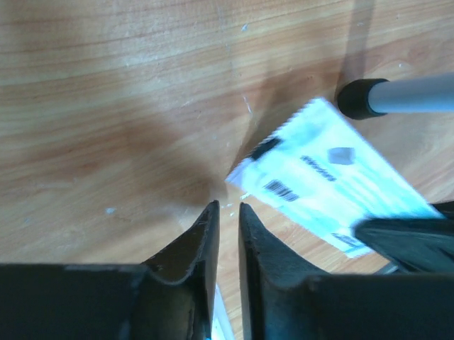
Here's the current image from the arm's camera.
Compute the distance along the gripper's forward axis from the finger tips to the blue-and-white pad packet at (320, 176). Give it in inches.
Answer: Approx. 0.4 in
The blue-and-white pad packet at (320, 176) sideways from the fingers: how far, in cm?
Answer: Right by 4.4 cm
